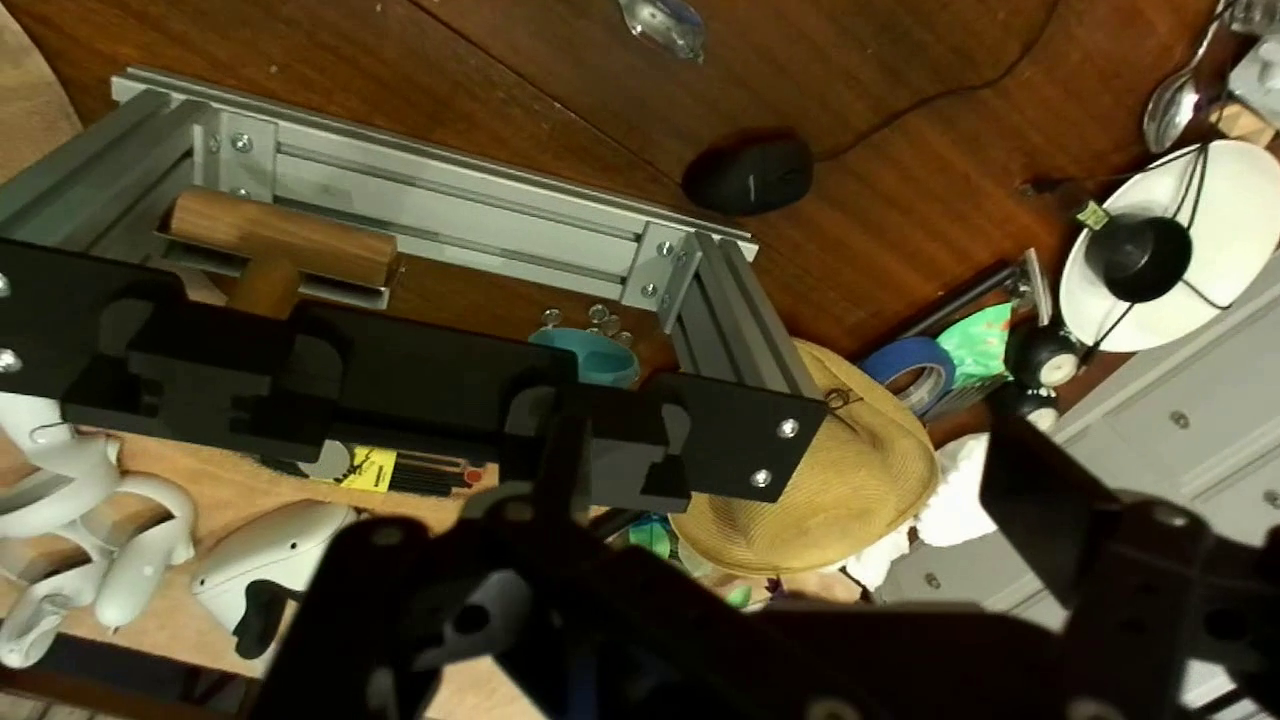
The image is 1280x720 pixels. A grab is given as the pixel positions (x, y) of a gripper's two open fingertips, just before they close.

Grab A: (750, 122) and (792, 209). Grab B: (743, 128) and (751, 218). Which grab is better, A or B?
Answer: A

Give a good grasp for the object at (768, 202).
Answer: [[762, 118], [762, 221]]

